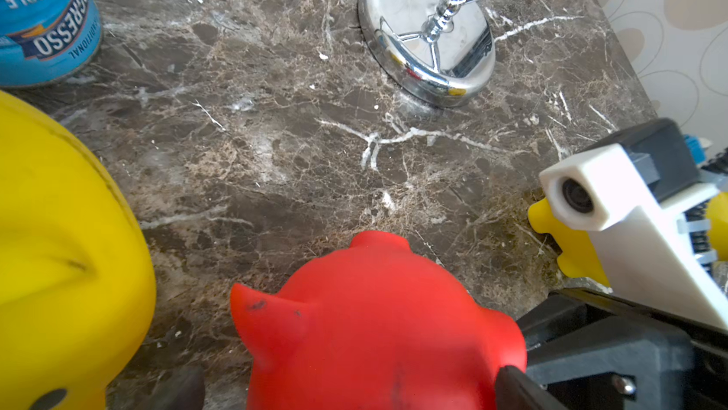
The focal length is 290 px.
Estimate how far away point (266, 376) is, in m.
0.094
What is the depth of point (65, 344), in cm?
7.3
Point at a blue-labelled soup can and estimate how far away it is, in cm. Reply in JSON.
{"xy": [17, 17], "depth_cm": 12.8}
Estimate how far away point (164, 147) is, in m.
0.173
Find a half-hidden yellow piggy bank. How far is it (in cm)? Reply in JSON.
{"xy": [46, 273], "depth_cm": 5.9}
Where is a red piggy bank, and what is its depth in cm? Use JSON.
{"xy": [378, 349], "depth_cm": 9.0}
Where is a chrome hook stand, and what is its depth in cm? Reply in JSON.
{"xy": [426, 33], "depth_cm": 26.0}
